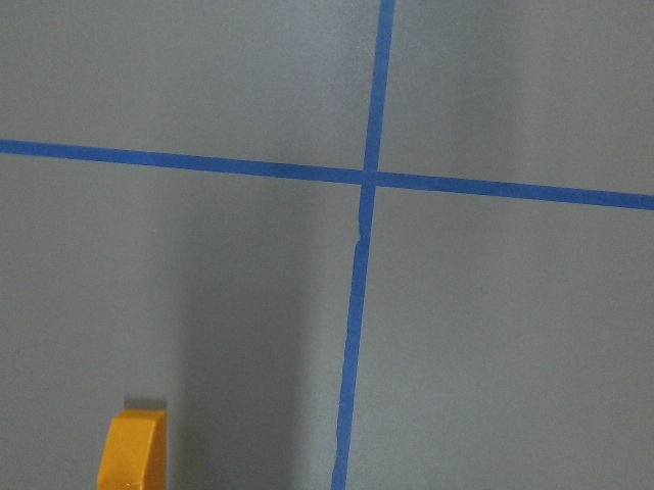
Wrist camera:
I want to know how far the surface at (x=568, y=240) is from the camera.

32.1 centimetres

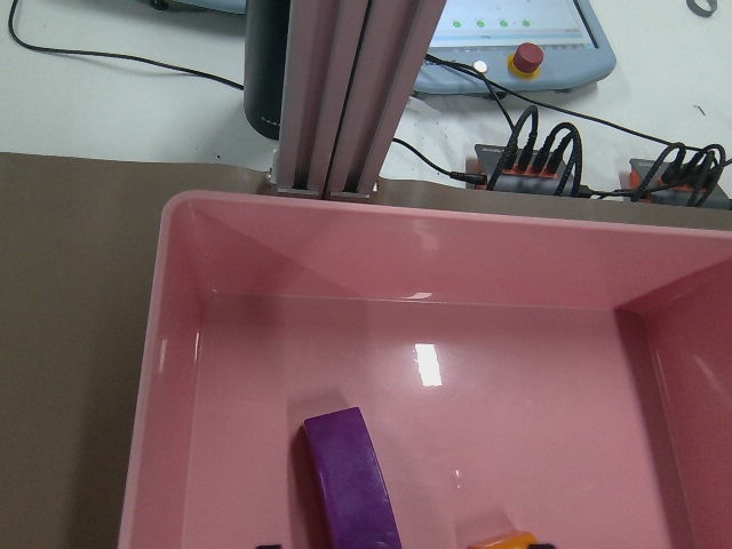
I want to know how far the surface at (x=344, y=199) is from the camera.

34.3 centimetres

